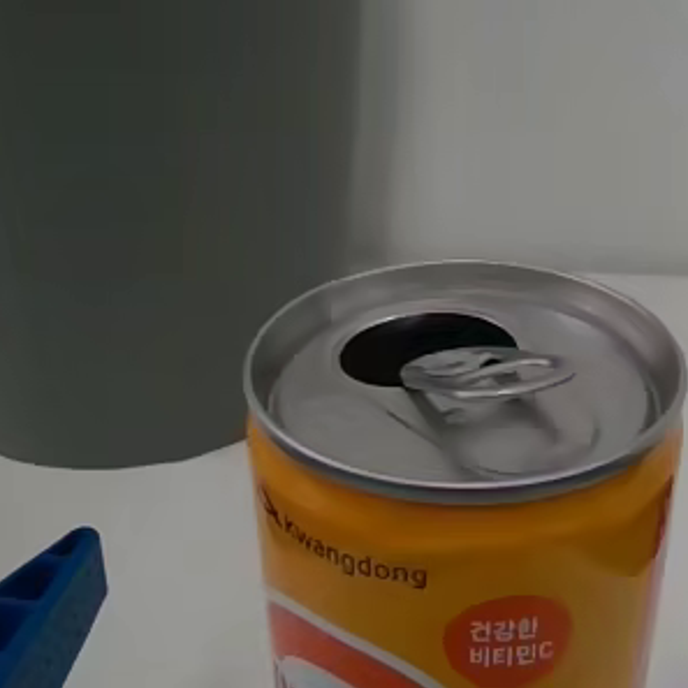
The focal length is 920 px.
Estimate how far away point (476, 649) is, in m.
0.093
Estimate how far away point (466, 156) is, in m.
0.436
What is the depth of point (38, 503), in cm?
28.7
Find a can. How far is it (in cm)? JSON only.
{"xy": [464, 529], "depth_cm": 8.7}
